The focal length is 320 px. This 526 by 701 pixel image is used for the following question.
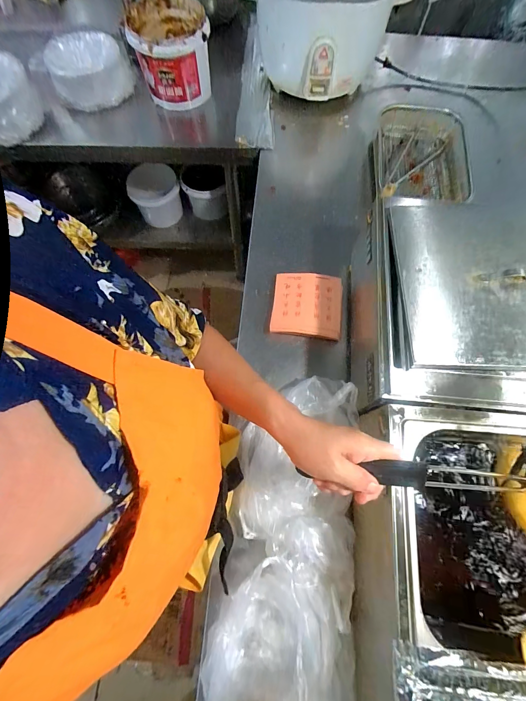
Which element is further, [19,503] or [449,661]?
[449,661]

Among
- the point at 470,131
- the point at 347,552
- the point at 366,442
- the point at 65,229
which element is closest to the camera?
the point at 65,229

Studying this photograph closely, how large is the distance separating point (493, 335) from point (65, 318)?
19.11 inches

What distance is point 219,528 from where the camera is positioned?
419 mm

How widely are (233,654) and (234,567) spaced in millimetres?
108

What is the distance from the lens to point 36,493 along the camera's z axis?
0.19 m

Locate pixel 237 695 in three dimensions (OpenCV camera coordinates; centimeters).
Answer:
(-3.7, 49.7, 46.5)

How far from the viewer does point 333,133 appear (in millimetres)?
902

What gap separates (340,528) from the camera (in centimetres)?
51.3

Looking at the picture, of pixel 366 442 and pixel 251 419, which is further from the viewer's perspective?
pixel 251 419

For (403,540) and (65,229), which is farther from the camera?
(403,540)

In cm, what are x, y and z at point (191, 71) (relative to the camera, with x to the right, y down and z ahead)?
(-18.4, -72.0, 83.4)

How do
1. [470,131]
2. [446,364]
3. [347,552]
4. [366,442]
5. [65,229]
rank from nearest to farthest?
[65,229], [366,442], [446,364], [347,552], [470,131]

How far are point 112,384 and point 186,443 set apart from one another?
0.10m

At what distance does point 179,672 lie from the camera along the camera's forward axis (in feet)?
3.76

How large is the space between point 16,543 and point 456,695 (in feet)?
1.46

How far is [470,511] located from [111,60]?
53.00 inches

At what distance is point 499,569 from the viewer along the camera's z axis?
431 mm

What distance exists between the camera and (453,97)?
0.89 meters

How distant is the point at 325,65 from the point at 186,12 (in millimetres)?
421

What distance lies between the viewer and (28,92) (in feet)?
2.75

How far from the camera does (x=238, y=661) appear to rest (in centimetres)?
48.0

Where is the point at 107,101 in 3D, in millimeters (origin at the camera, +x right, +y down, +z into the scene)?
(-428, -686, 889)
